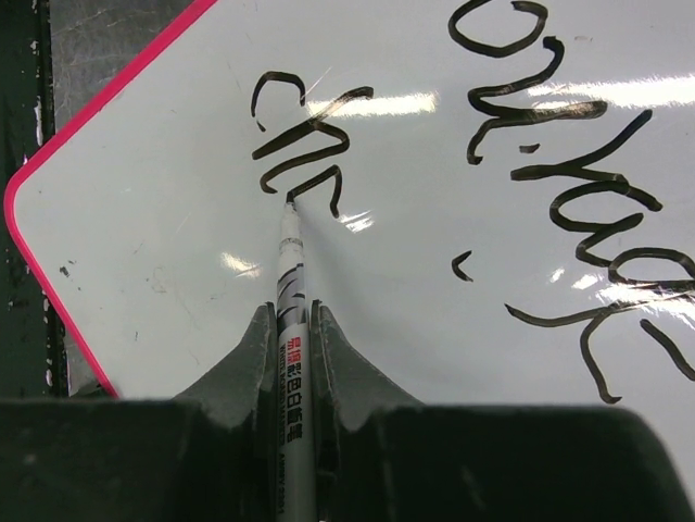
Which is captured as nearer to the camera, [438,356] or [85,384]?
[438,356]

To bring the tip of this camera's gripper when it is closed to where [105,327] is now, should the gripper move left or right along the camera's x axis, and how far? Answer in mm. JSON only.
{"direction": "left", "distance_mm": 107}

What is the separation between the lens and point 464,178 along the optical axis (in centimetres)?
17.2

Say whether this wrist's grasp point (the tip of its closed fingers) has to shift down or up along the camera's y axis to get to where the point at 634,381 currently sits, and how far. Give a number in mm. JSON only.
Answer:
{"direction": "down", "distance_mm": 25}

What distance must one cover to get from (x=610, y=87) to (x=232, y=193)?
138 mm

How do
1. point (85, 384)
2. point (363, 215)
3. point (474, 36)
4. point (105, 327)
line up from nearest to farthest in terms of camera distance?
point (474, 36), point (363, 215), point (105, 327), point (85, 384)

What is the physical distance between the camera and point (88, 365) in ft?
0.836

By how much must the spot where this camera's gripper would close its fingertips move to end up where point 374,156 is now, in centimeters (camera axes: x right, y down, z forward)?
(2.6, -5.6, 2.8)

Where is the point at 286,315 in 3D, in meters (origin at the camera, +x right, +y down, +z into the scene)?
(-0.017, 0.015, 0.128)

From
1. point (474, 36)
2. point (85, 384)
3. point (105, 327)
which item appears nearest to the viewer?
point (474, 36)

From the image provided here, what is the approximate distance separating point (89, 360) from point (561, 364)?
0.727 ft

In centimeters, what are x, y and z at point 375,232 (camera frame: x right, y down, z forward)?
(1.0, -1.1, 18.3)

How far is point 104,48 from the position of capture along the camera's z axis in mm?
276

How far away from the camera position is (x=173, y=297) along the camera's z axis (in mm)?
213

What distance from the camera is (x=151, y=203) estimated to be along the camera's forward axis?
20.4 cm

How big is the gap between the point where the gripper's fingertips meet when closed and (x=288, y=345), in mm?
43

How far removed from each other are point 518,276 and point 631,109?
0.063m

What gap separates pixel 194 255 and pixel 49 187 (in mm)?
85

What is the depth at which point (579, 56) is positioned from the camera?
0.155 m

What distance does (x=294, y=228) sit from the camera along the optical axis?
0.552 ft

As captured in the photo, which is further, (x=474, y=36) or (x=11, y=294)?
(x=11, y=294)

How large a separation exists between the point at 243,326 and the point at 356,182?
0.270 ft

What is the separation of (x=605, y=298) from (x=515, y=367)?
3.9 cm

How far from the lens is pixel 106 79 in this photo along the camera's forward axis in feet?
0.904

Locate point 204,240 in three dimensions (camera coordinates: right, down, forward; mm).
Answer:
(-63, -9, 202)

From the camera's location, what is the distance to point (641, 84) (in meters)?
0.153
